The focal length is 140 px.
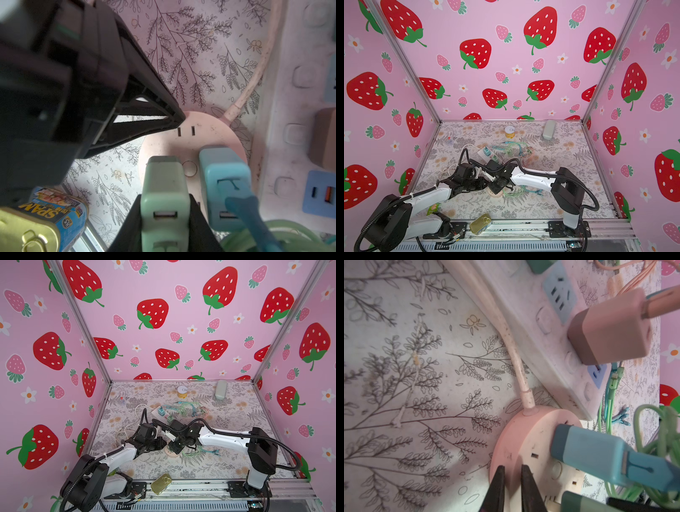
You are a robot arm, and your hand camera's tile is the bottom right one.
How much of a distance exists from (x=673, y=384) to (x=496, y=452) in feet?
2.41

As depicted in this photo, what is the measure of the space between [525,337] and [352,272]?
93 millimetres

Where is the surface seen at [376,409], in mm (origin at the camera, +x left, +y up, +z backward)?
(72, -11, -75)

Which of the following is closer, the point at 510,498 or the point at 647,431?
the point at 510,498

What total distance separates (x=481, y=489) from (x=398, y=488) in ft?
0.18

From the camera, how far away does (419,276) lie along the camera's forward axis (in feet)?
0.28

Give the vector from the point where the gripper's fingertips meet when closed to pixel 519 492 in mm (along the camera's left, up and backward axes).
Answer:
(-5, -13, -1)

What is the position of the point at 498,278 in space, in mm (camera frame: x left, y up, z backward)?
(7, 57, -83)

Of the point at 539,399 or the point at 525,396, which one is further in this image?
the point at 539,399

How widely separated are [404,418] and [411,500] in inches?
1.85

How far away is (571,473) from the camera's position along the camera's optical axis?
0.13 m

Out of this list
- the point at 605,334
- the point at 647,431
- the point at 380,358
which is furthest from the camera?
the point at 647,431

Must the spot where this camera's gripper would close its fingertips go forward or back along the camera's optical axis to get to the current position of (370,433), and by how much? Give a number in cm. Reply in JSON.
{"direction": "back", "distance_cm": 1.8}

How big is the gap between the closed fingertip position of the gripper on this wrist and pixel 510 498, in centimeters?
1.4

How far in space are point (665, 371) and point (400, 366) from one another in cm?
78.1

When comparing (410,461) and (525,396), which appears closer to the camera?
(410,461)

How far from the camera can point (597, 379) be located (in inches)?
6.11

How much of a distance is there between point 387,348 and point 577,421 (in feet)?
0.50

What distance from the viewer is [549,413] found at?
0.11m

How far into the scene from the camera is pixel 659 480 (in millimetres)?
67

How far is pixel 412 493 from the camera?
0.08 m

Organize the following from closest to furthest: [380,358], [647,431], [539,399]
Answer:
[380,358] < [539,399] < [647,431]

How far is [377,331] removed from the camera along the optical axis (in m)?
0.08

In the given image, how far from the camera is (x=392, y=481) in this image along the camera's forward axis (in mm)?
78

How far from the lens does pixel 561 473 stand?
0.12 m

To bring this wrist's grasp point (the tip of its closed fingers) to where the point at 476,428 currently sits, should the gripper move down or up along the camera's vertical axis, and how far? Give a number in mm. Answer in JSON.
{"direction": "up", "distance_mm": 25}

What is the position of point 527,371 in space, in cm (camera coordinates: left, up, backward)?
(-1.5, 1.3, -13.6)
